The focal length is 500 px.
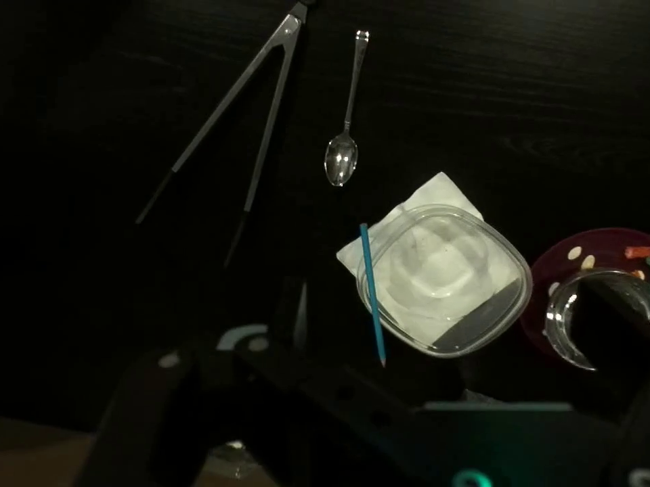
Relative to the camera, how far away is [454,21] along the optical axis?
489mm

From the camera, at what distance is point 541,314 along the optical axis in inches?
23.27

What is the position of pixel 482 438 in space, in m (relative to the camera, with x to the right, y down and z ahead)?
(0.028, 0.035, 0.087)

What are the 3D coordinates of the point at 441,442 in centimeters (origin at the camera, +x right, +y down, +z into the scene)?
(1.8, 3.1, 7.6)

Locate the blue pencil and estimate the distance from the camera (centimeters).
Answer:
(372, 295), 51.2 centimeters

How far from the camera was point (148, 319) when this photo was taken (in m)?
0.695

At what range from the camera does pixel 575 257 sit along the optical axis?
560mm

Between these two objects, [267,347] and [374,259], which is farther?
[374,259]

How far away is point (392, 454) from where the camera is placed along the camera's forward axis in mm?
74

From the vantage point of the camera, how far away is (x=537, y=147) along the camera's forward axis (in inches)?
20.64

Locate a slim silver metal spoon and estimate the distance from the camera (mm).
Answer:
[347,126], 542 mm

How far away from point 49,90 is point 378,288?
444 millimetres

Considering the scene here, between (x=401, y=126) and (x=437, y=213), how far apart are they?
0.347ft

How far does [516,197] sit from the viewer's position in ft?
1.802

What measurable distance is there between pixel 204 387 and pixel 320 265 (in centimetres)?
51.0

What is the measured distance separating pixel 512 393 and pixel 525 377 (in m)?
0.031

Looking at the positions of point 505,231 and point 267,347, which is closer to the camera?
point 267,347

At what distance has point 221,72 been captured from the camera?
54.3 centimetres

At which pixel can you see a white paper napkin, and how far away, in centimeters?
(436, 189), 55.4 centimeters

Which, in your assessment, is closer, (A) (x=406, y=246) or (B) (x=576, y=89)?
(B) (x=576, y=89)
